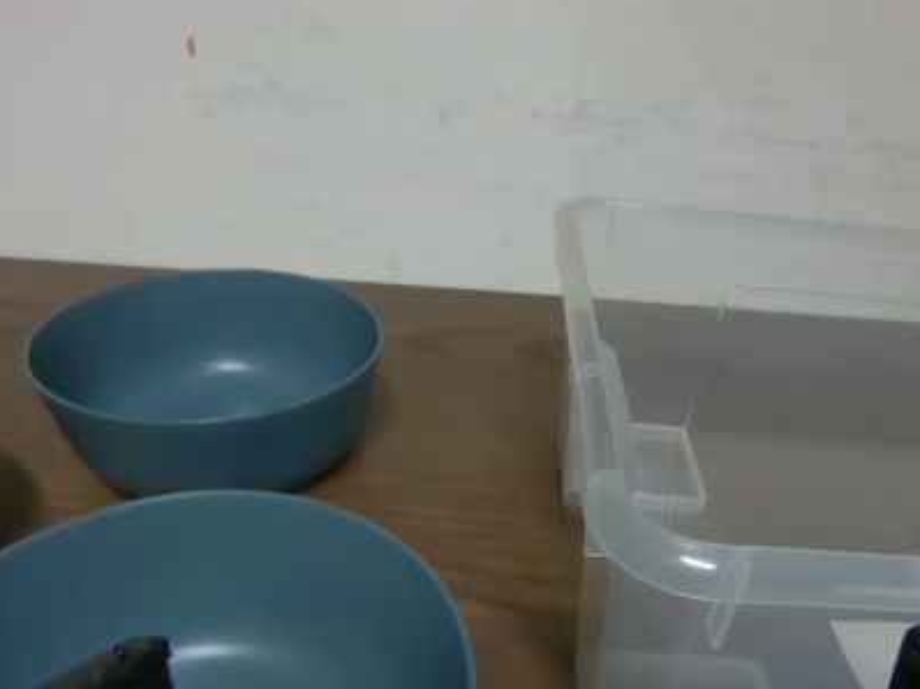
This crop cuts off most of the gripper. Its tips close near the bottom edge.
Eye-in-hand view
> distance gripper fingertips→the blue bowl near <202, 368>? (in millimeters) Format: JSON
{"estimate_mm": 397}
